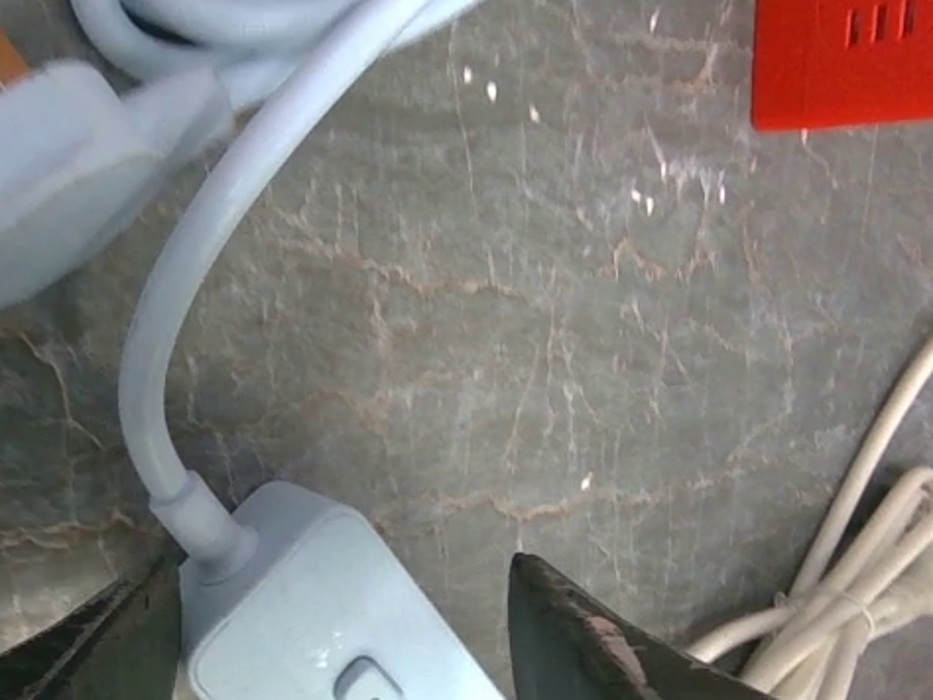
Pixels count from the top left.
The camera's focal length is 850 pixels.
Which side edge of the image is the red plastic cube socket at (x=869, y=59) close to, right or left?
right
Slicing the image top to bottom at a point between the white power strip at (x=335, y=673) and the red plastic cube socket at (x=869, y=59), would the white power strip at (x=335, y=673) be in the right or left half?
left
